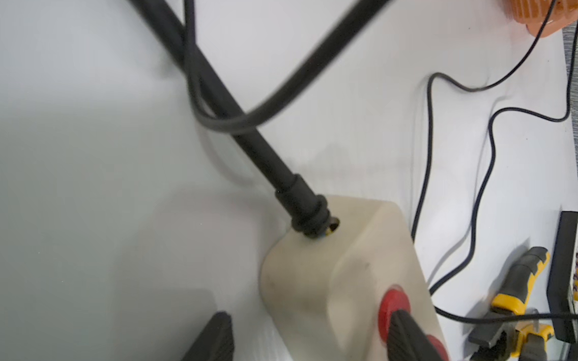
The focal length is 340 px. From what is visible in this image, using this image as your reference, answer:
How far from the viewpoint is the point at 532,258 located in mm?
294

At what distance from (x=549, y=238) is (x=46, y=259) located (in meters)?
0.480

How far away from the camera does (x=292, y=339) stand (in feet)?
0.374

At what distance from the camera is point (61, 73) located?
0.074 m

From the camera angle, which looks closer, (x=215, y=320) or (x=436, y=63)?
(x=215, y=320)

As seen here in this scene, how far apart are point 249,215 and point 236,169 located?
0.56 inches

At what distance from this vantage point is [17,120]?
70 mm

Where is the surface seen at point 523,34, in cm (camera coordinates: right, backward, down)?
(25.6, -34.1, -14.8)

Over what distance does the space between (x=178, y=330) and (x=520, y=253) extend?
0.322 metres

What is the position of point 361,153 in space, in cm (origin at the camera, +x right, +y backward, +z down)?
(3.2, -14.6, -1.2)

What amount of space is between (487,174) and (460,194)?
0.128 feet

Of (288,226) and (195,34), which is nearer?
(195,34)

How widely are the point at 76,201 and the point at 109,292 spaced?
0.021 m

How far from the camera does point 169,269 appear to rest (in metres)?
0.094

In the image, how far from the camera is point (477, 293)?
0.237 meters

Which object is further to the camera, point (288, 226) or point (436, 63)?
point (436, 63)

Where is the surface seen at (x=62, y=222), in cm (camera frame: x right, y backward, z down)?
(-4.7, -7.7, 0.8)

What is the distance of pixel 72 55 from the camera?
0.075 metres

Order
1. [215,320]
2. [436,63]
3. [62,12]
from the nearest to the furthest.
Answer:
1. [62,12]
2. [215,320]
3. [436,63]

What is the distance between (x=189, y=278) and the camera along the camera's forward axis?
3.83 inches

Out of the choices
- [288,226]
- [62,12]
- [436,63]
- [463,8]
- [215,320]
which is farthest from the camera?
[463,8]

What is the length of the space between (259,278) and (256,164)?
0.035m

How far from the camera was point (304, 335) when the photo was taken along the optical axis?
10.7cm
